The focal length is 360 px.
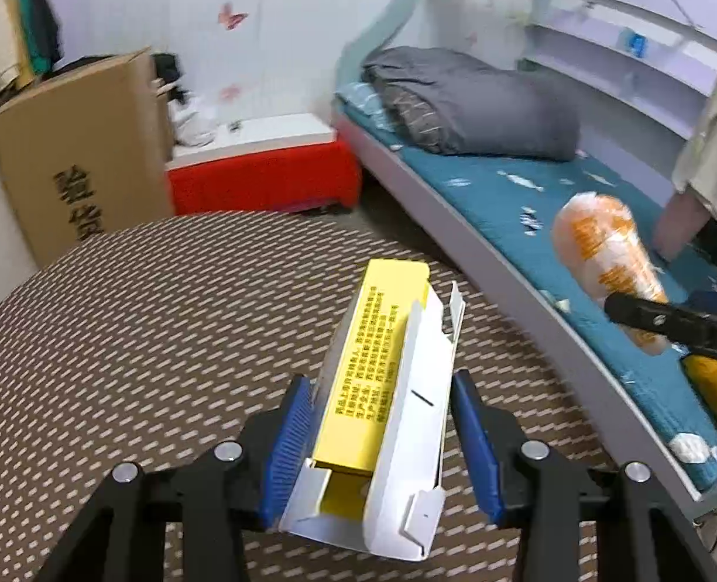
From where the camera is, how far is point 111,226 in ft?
2.715

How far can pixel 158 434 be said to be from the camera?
0.587ft

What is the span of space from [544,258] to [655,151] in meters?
1.162

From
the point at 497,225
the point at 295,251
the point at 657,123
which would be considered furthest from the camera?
the point at 657,123

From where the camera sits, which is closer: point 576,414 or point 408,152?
point 576,414

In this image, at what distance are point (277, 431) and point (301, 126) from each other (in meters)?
1.522

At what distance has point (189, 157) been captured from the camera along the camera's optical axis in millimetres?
1170

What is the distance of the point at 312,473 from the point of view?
0.083 metres

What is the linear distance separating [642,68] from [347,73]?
1.442m

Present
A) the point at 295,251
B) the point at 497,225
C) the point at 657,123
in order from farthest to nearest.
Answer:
1. the point at 657,123
2. the point at 497,225
3. the point at 295,251

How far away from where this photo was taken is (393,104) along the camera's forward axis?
4.089 feet

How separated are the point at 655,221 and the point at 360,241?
147.6cm

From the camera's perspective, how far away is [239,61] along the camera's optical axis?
1246 millimetres

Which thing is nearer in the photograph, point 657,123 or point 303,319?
point 303,319

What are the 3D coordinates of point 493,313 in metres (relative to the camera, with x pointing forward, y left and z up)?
(0.271, -0.107, -0.018)

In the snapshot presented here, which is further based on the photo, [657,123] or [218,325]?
[657,123]

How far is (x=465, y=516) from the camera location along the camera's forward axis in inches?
6.35

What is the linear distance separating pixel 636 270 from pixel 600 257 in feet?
0.081

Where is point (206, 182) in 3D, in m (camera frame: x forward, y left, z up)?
(1.219, 0.570, 0.401)

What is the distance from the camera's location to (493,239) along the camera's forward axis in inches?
34.05

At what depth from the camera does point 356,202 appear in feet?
5.563

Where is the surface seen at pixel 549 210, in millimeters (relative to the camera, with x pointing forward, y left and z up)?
(1004, -600, 257)

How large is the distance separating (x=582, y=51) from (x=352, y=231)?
195.9 centimetres
